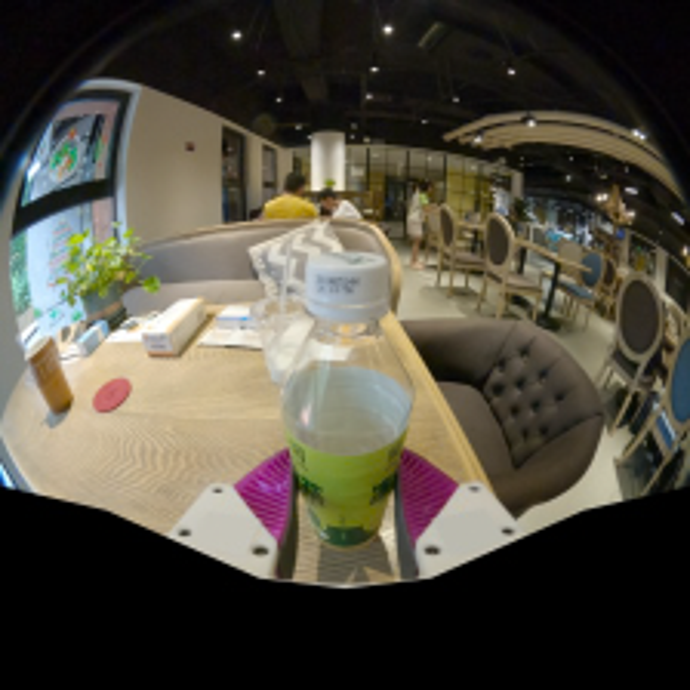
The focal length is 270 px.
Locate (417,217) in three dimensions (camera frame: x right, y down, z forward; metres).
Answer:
(1.089, -1.947, 3.728)

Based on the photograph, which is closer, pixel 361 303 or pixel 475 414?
pixel 361 303

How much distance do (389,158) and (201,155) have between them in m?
4.479

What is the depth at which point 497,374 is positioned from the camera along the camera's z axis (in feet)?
2.345

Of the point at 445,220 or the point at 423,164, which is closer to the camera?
the point at 445,220

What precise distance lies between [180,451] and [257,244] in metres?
1.377

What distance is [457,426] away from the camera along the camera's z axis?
30.7 cm

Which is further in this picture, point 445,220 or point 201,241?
point 445,220

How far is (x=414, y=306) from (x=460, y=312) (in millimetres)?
463

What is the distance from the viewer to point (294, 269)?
120.0 centimetres

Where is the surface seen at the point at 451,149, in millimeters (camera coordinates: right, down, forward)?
(2376, -4412, 4544)

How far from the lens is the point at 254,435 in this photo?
11.36 inches

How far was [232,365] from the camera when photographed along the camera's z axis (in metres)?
0.408

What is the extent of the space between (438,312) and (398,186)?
14.849 feet

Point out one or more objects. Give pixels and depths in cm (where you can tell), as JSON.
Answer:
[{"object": "clear plastic bottle", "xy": [343, 395]}, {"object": "potted plant", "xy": [100, 272]}, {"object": "grey tufted armchair", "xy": [525, 395], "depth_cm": 58.9}, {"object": "red coaster", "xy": [112, 395]}, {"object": "white box", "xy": [161, 328], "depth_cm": 40.6}, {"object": "long wooden table", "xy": [170, 432], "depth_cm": 27.4}]

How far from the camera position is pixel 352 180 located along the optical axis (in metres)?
5.359

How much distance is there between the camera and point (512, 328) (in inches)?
27.01

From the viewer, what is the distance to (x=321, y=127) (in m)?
3.897
